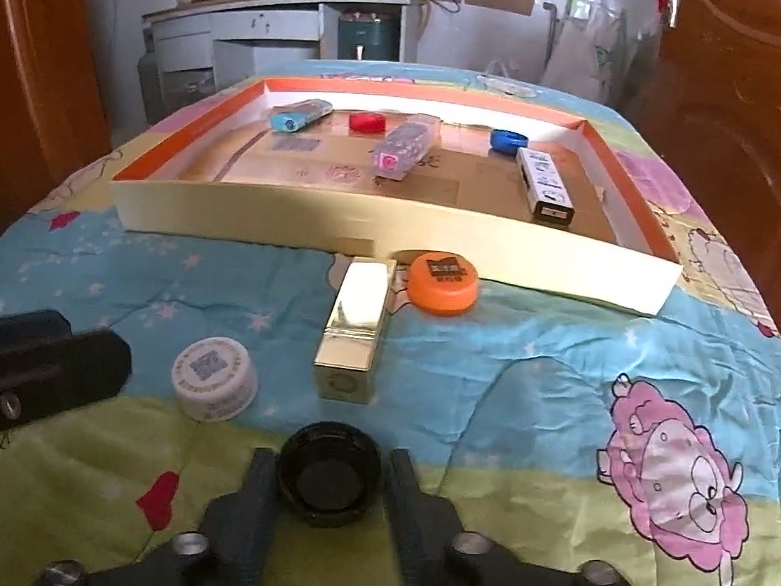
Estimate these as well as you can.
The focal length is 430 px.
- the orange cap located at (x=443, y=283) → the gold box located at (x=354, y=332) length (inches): 1.9
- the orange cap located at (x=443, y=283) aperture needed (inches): 1.2
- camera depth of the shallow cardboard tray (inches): 7.7
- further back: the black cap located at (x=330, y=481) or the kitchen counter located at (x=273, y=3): kitchen counter
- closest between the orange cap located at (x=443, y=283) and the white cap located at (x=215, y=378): white cap
